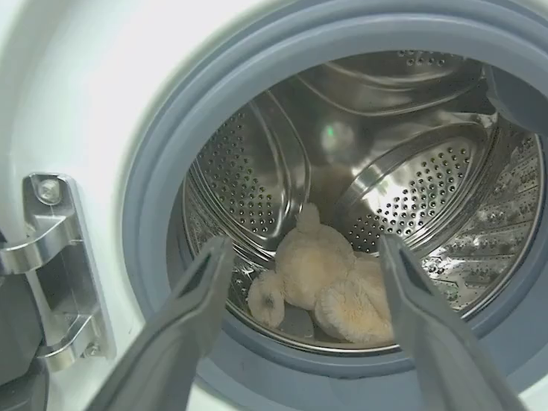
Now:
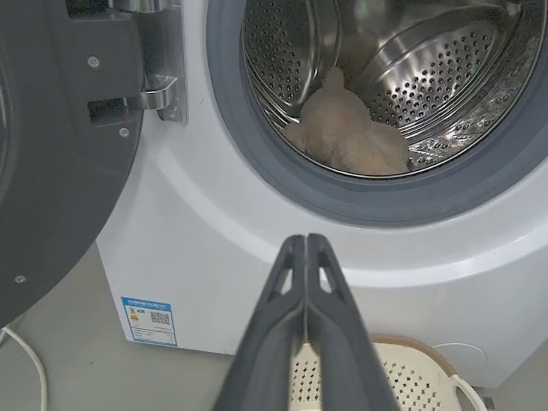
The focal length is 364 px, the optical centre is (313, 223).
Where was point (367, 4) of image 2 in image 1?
[333, 134]
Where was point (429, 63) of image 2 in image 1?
[409, 181]
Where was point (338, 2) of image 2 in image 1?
[303, 137]
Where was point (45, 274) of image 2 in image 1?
out of view
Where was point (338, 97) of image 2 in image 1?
[315, 240]
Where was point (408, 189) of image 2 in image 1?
[410, 372]
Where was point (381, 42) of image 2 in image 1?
[354, 170]
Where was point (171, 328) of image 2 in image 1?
out of view
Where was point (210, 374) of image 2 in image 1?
out of view
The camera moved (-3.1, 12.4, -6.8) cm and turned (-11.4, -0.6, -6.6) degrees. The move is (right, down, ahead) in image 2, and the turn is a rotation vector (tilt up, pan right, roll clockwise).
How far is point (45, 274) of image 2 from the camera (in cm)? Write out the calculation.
Same point in image 1: out of view, so can't triangulate
Estimated depth ≈ 31.7 cm
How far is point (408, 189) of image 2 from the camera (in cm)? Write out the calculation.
Same point in image 1: (410, 372)
Lens distortion: small
Without the rotation = (410, 372) rotated by (11.4, 0.6, 6.6) degrees = (395, 303)
Disparity in y = 303 − 189 = 114 px
Pixels from centre = 303 − 223 = 80 px
Depth = (focal length × move down − pixels from centre × move ahead) / disparity = (364 × 12.4 − 80 × (-6.8)) / 114 = (4513.6 − (-544)) / 114 = 5057.6 / 114 = 44.4 cm
